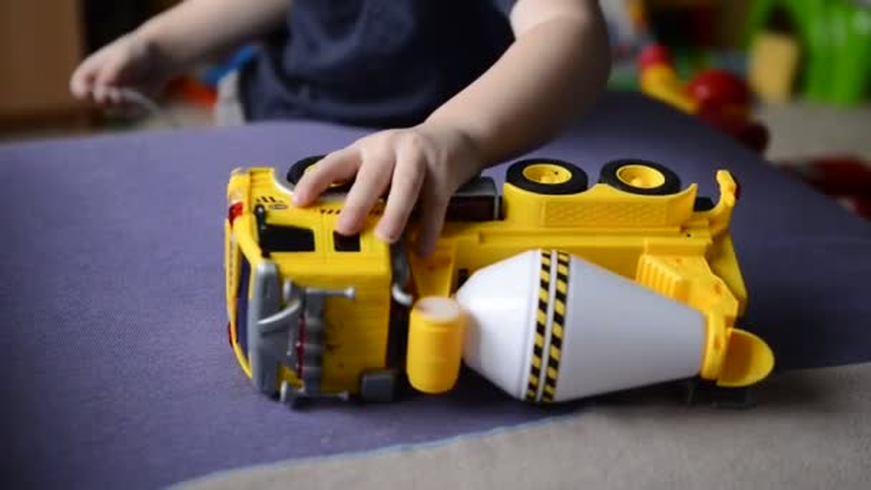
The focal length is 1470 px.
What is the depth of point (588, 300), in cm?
77.6
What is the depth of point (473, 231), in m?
0.82
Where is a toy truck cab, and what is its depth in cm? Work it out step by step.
Location: (308, 297)
Opposite edges: (237, 171), (368, 397)
Size in pixels = √((368 − 237)² + (397 − 171)²) = 261 px
True size ≈ 13.9 cm
Depth = focal length × true size ÷ size in pixels = 1470 × 13.9 ÷ 261 = 78.3 cm
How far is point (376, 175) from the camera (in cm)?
80.0
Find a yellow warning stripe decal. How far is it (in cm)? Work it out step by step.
Location: (539, 330)
Opposite edges: (532, 400), (546, 254)
Size in pixels = √((546 − 532)² + (400 − 254)²) = 147 px
True size ≈ 7.8 cm
Depth = focal length × true size ÷ size in pixels = 1470 × 7.8 ÷ 147 = 78.0 cm
